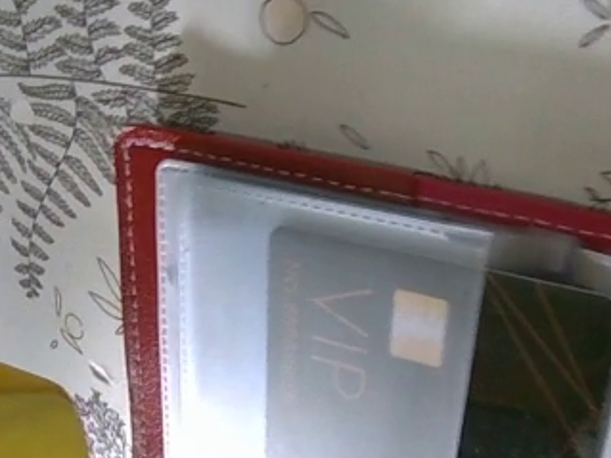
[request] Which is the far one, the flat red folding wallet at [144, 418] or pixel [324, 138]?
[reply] the flat red folding wallet at [144, 418]
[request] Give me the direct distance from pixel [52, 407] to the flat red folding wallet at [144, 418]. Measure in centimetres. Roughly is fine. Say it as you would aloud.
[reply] five centimetres
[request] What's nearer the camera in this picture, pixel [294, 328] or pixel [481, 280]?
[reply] pixel [481, 280]
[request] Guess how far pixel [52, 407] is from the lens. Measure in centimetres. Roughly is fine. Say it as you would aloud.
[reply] eleven centimetres
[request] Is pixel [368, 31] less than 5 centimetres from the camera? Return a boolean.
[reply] false
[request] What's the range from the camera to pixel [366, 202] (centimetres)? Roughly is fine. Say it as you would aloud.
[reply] twelve centimetres
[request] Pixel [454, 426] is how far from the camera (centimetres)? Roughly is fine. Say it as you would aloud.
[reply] eleven centimetres
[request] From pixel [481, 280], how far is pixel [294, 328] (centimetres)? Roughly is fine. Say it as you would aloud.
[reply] four centimetres
